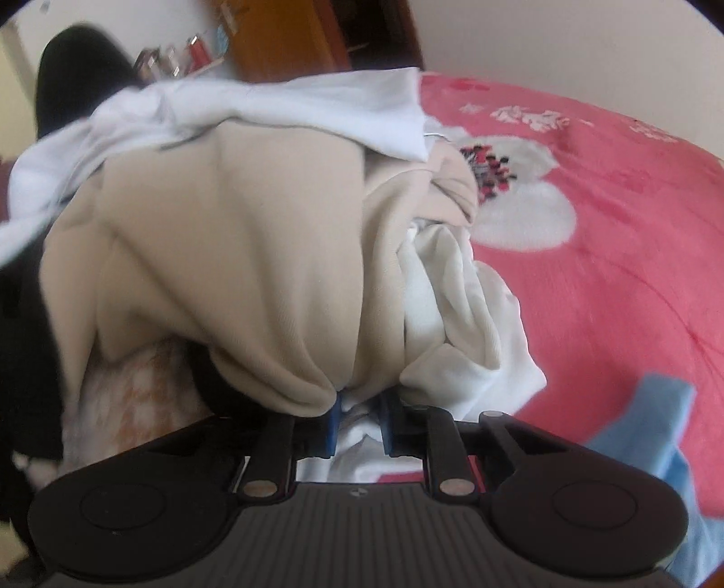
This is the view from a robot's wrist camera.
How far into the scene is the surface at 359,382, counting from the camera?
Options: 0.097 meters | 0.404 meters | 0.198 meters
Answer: 0.097 meters
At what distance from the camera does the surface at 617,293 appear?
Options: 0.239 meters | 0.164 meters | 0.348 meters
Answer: 0.164 meters
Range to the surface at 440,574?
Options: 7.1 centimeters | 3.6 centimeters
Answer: 3.6 centimeters
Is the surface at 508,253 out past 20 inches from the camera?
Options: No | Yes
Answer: No
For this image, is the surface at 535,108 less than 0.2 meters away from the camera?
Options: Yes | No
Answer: No
